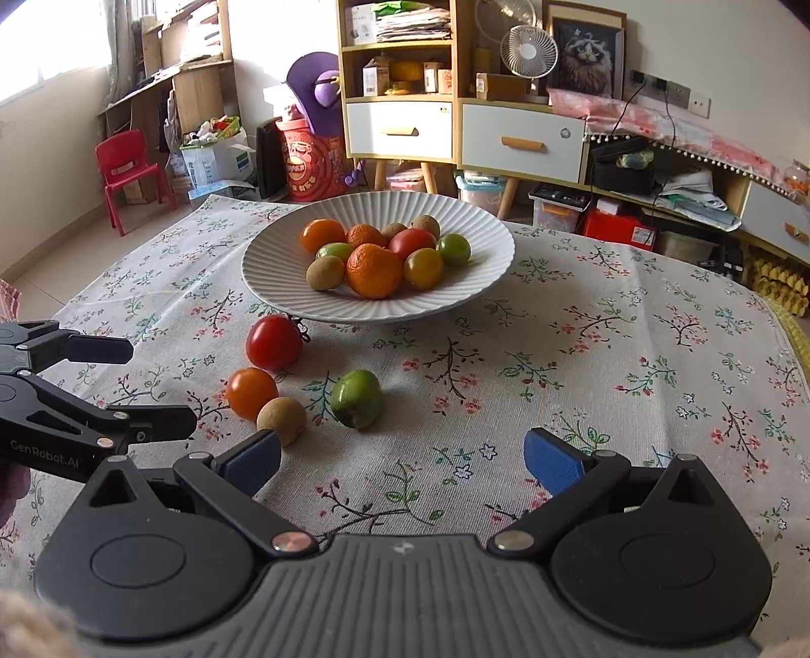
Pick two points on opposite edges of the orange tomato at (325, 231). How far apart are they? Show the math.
Real size ≈ 3.6 cm
Edge pixels: (300, 241), (342, 226)
Apparent size = sqrt((342 - 300)^2 + (241 - 226)^2) = 45 px
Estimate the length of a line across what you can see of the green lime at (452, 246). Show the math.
Real size ≈ 2.5 cm
Edge pixels: (445, 235), (464, 264)
Apparent size = sqrt((464 - 445)^2 + (264 - 235)^2) = 35 px
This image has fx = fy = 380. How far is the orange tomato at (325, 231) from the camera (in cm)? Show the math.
Depth = focal length * real size / apparent size = 380 * 3.6 / 45 = 30.4 cm
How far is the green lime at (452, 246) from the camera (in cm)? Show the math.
Depth = focal length * real size / apparent size = 380 * 2.5 / 35 = 27.1 cm
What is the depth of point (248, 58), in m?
1.26
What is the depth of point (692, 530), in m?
0.04
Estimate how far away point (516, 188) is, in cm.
105.7
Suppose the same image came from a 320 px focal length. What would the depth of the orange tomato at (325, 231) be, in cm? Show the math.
Depth = focal length * real size / apparent size = 320 * 3.6 / 45 = 25.6 cm
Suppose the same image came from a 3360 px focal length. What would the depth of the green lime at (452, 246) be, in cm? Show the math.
Depth = focal length * real size / apparent size = 3360 * 2.5 / 35 = 240.0 cm
